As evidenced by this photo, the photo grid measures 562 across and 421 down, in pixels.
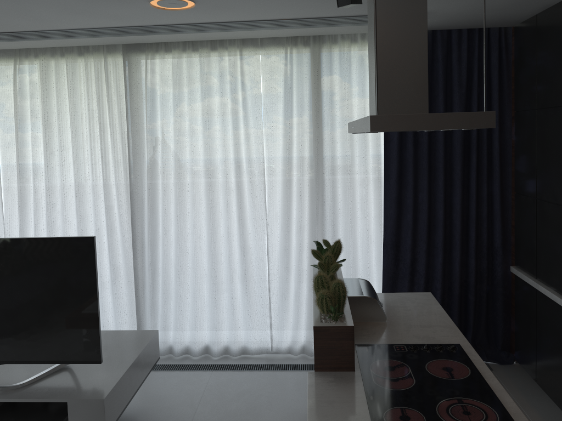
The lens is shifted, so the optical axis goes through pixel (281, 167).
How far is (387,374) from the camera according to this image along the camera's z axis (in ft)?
6.81

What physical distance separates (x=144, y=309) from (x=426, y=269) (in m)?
2.30

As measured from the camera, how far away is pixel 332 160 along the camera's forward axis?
12.5ft

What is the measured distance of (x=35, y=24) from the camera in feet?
10.1

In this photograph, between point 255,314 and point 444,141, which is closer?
point 444,141

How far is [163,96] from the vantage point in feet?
12.7

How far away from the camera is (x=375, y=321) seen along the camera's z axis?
266 centimetres

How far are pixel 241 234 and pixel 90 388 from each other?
1.61 m

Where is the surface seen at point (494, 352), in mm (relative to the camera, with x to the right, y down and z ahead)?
(1678, 1457, 3805)

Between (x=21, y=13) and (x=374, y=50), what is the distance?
2.04 metres

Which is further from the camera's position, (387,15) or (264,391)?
(264,391)

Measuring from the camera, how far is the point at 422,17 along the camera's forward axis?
2.28 metres

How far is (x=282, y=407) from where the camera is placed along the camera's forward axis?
126 inches

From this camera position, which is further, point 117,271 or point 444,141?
point 117,271

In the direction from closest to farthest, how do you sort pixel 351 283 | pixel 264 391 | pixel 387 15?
pixel 387 15 < pixel 351 283 < pixel 264 391

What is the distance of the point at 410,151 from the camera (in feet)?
12.1

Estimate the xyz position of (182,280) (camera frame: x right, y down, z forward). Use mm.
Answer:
(-799, 919, 3933)

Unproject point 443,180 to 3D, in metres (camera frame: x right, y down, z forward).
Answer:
(1.23, 0.10, 3.68)

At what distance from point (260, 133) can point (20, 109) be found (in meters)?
1.97

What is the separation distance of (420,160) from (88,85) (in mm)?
2702

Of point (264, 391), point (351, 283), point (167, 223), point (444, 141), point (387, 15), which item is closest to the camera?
point (387, 15)

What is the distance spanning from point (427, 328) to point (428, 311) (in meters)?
0.26

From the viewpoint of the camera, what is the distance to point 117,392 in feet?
8.54
